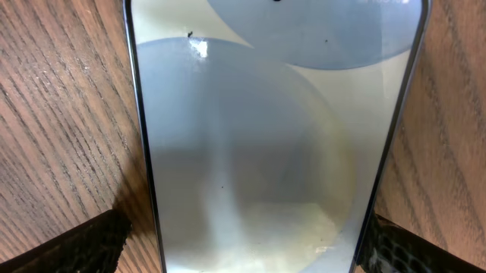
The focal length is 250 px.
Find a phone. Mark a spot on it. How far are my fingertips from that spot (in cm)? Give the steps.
Where the fingertips would meet: at (241, 224), depth ≈ 9.5 cm
Phone: at (272, 76), depth ≈ 7.3 cm
Forward = object depth − fingertip depth = 7.3 − 9.5 = -2.2 cm
Right of the fingertips ≈ 0.9 cm
Down from the fingertips ≈ -5.2 cm
Distance = √(forward² + right² + down²) = √((-2.2)² + 0.9² + (-5.2)²) = 5.7 cm
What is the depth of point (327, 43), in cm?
7.0
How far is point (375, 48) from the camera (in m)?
0.071
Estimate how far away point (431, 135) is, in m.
0.084
